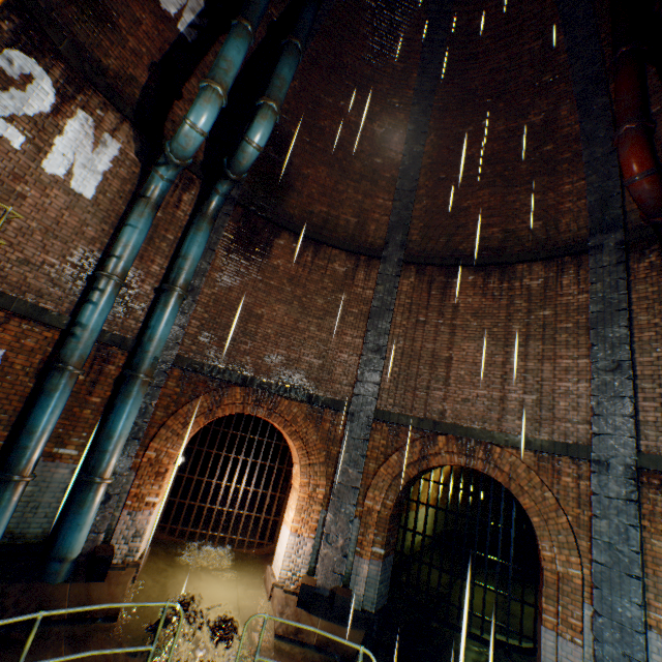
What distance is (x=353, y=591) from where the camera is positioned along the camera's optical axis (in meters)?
7.75

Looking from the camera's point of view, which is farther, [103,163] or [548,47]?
[548,47]

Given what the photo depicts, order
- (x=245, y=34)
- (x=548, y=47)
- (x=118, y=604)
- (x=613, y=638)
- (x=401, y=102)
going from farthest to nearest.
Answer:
(x=401, y=102) → (x=548, y=47) → (x=245, y=34) → (x=613, y=638) → (x=118, y=604)

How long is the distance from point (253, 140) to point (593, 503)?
33.7ft

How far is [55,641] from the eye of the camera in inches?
199

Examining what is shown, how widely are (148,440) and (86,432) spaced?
1230 millimetres

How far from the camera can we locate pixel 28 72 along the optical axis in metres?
6.07

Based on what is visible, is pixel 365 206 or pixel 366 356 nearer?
pixel 366 356

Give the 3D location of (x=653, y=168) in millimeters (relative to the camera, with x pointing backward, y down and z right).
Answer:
(-5652, -2782, 5502)

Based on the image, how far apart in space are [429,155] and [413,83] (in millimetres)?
2240

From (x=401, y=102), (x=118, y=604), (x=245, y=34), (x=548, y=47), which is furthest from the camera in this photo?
(x=401, y=102)

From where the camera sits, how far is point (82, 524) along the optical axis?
6.39 m

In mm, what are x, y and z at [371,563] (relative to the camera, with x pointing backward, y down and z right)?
(-8000, 5613, 988)

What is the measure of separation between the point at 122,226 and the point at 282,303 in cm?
436

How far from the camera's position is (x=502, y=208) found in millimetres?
10047

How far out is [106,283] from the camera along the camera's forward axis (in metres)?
6.91

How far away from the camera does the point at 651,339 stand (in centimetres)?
673

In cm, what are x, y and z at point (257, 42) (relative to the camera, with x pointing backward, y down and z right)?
(-943, -821, -211)

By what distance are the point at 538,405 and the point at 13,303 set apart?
11041 mm

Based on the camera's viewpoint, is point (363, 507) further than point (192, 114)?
Yes

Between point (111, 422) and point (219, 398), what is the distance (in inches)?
94.0

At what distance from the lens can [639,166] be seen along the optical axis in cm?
574

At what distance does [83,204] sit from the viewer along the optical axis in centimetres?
704
